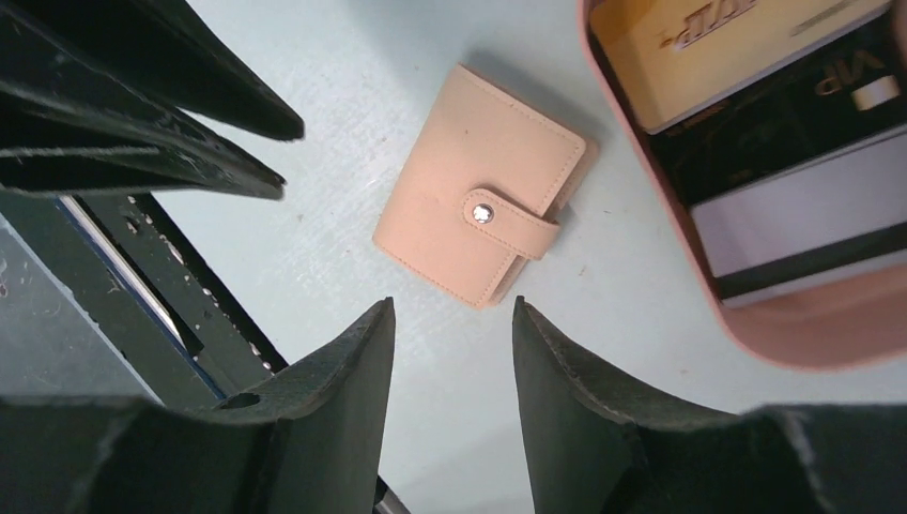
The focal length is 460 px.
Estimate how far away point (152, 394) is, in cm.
37.4
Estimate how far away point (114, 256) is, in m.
0.337
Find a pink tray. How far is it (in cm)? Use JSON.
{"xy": [826, 327], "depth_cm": 19.7}
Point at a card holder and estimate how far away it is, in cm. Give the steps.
Location: (495, 166)
Edges: (430, 281), (530, 108)
Apparent size = √((530 - 430)² + (281 - 108)²) = 200 px
True size ≈ 10.1 cm
Depth = focal length · true size / apparent size = 460 · 10.1 / 200 = 23.2 cm
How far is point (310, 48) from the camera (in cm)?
24.3
